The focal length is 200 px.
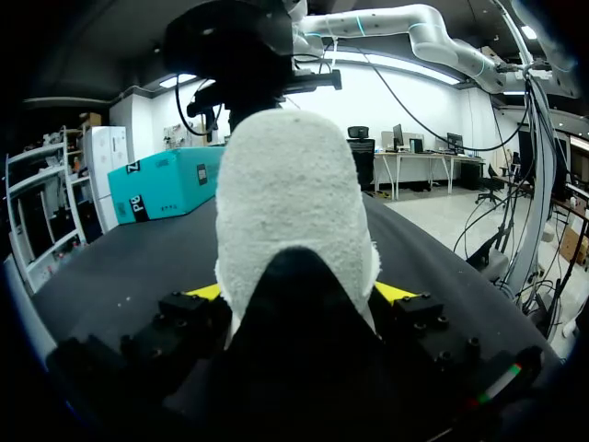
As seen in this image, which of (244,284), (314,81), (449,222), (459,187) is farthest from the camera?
(459,187)

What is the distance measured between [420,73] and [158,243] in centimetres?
431.8

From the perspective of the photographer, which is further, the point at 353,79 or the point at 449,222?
the point at 353,79

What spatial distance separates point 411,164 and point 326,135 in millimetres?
3795

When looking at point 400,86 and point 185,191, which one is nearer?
point 185,191

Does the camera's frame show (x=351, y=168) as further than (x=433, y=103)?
No

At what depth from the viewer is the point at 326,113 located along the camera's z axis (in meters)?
2.88

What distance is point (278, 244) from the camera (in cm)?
6.3

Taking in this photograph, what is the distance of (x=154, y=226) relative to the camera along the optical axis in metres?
0.34

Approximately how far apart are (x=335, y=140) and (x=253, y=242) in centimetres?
4.6

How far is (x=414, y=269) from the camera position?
0.491 ft

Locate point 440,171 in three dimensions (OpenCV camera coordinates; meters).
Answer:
(2.890, -0.919, 3.113)

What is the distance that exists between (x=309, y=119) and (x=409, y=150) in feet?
11.46

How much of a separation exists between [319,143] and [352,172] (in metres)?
0.02

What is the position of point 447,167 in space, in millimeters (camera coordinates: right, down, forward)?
(2933, -977, 2899)

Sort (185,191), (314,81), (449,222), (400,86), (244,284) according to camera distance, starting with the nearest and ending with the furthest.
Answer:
(244,284)
(314,81)
(185,191)
(449,222)
(400,86)

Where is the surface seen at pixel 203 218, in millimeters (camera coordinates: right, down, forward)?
(-191, 4, 359)

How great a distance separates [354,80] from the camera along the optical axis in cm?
266.5

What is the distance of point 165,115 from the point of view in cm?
271.8

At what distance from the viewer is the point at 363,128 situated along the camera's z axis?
2.13 m

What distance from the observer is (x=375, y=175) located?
10.265ft

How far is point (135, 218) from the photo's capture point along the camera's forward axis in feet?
1.26

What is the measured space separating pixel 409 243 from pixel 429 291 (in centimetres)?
8.2
